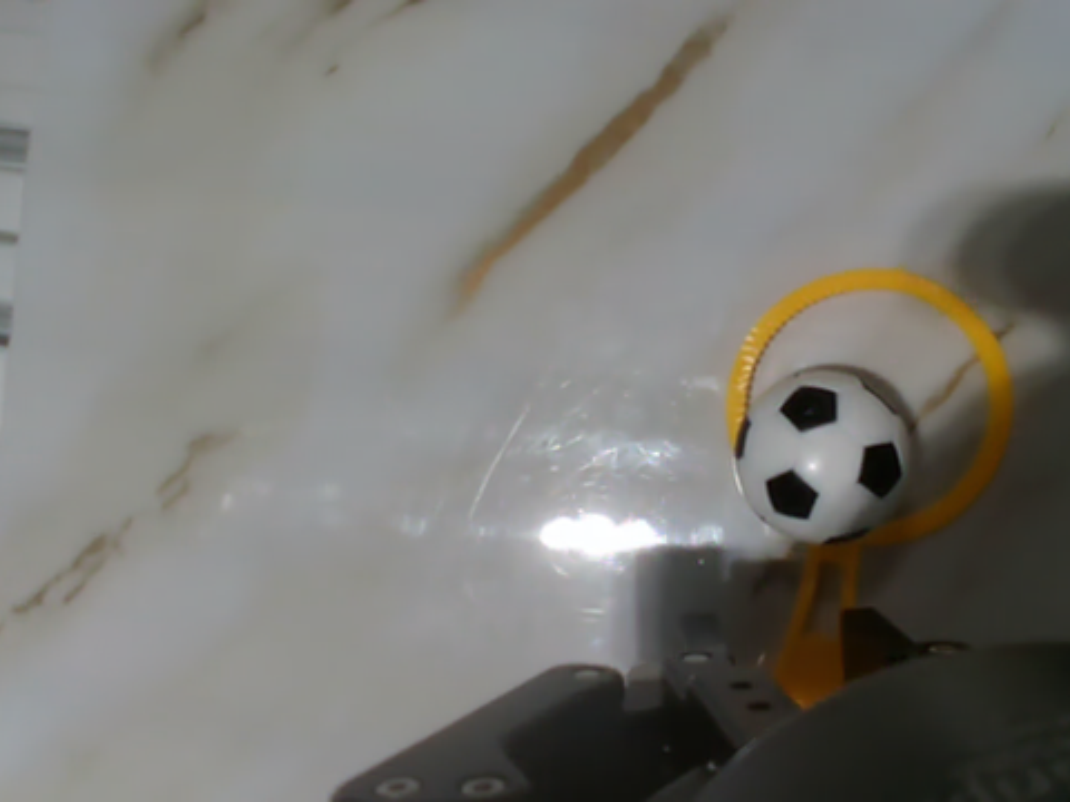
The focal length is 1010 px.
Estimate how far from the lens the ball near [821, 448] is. From where the picture was taken, the ball near [821, 448] is about 0.193 m away.
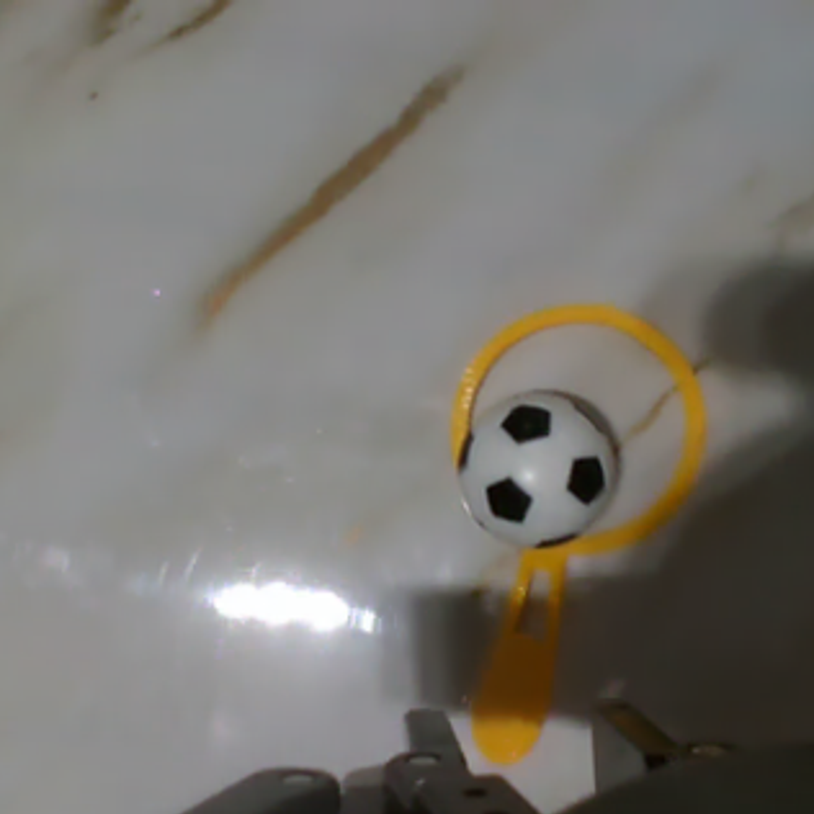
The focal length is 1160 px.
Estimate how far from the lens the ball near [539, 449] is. From where the picture was taken, the ball near [539, 449] is about 0.252 m away.
